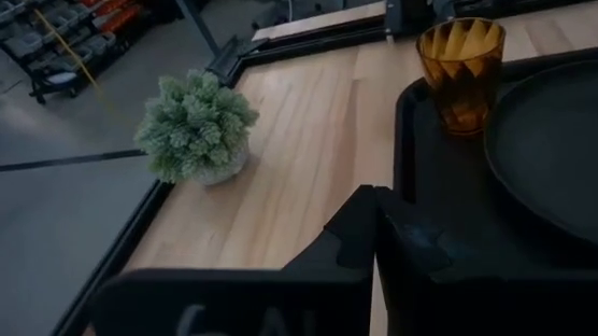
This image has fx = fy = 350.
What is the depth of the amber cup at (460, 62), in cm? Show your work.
Actual span: about 12.9 cm
Edges: (460, 18), (460, 135)
Span in the image = 135 - 18 = 117 px
Distance from the camera = focal length * actual span / span in the image = 350 * 12.9 / 117 = 38.6 cm
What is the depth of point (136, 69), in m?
3.57
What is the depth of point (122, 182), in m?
2.15
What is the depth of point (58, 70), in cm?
359.0
